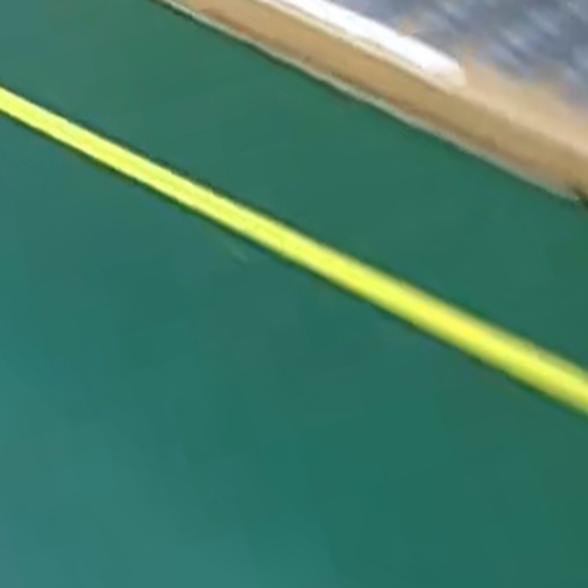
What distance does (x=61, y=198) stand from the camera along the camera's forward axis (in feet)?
1.60

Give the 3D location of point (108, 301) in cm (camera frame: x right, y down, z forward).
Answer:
(-6.0, 0.2, 45.2)

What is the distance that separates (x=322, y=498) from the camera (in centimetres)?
39.2

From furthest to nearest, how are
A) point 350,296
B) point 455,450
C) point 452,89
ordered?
point 452,89
point 350,296
point 455,450

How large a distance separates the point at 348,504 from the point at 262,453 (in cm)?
3.2

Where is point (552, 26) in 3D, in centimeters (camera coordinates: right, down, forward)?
(10.0, -10.3, 52.6)

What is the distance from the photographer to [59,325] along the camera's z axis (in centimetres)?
44.6

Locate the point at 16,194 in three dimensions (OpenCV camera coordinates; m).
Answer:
(-0.098, -0.035, 0.490)

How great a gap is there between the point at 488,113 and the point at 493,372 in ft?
0.39

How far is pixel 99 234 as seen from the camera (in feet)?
1.55

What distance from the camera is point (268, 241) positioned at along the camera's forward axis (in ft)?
1.55

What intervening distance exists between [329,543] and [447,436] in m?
0.05

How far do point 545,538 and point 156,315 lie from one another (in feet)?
0.48

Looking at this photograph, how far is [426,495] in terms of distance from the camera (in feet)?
1.26

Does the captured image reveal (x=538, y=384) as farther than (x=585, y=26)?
No

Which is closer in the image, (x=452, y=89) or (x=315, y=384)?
(x=315, y=384)

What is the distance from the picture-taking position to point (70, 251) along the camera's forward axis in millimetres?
467

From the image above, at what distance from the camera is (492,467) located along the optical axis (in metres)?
0.39

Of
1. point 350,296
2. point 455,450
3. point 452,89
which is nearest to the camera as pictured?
point 455,450

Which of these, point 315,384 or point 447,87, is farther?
point 447,87

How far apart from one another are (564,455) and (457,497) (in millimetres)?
34

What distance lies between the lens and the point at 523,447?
0.39 metres

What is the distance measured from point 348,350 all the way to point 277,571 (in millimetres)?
81
